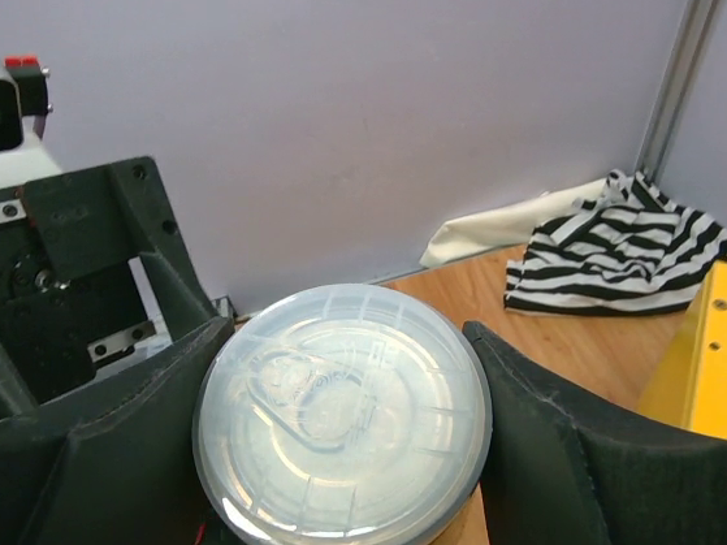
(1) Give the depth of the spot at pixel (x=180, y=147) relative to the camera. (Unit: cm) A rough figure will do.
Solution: 62 centimeters
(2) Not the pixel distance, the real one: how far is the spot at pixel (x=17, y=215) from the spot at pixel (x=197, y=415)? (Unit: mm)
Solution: 182 millimeters
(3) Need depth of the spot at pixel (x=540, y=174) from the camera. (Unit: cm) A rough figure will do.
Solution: 80 centimeters
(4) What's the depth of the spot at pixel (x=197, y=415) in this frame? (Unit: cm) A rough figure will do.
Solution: 11 centimeters
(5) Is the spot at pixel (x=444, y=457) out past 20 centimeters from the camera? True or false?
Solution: false
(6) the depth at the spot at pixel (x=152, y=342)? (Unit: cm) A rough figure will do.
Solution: 28 centimeters
